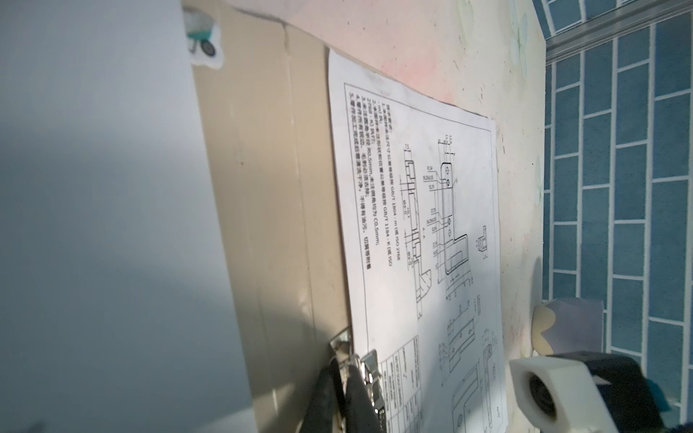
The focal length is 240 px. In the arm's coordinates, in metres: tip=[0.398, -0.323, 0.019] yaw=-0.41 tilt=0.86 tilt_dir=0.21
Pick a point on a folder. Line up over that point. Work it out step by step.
Folder: pixel (270, 188)
Going straight down, the gripper lands at: (329, 371)
Gap right in the picture: about -0.025 m
Gap up in the picture: about 0.065 m
Picture right, in the arm's axes = (cos(yaw), sin(yaw)) = (cos(-0.41), sin(-0.41)) = (0.917, -0.399)
Picture up, in the arm's axes = (-sin(yaw), cos(yaw)) = (0.399, 0.917)
Move = gap right * picture right + gap up * picture up = -0.025 * (0.917, -0.399) + 0.065 * (0.399, 0.917) = (0.003, 0.070) m
New position = tip + move = (0.398, -0.323) + (0.003, 0.070) = (0.401, -0.253) m
Length of the move = sqrt(0.003^2 + 0.070^2) = 0.070 m
Lined up before the move (within 0.02 m)? 0.070 >= 0.02, so no
